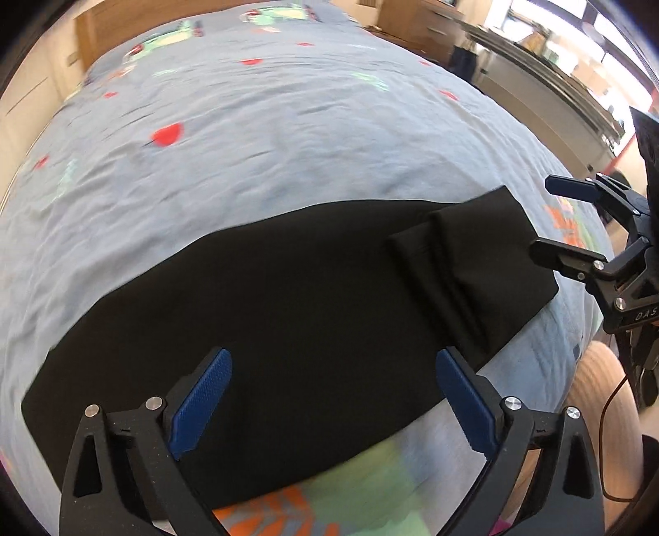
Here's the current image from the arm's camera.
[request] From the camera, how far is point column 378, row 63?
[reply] 32.1 cm.
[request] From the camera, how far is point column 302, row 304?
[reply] 15.8 cm.
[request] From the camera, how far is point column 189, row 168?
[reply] 19.3 cm.
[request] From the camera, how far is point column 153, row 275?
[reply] 15.7 cm.
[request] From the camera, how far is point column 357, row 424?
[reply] 13.2 cm.
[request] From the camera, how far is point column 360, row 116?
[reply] 23.4 cm.
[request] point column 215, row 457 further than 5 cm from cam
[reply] Yes.
